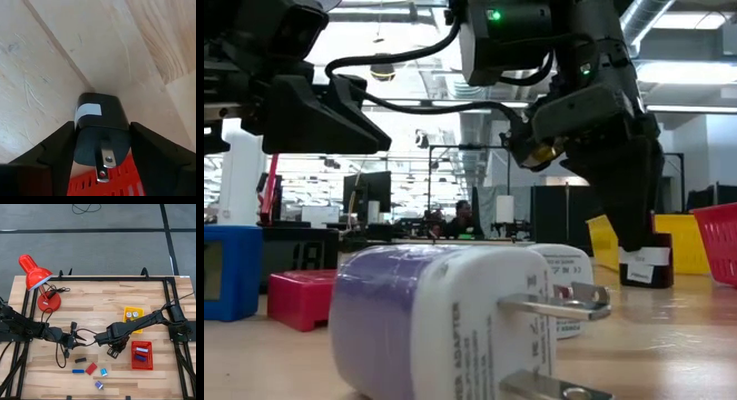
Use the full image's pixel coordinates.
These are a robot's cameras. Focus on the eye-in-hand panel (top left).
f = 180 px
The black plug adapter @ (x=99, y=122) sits 1.4 cm from the gripper's fingertips.
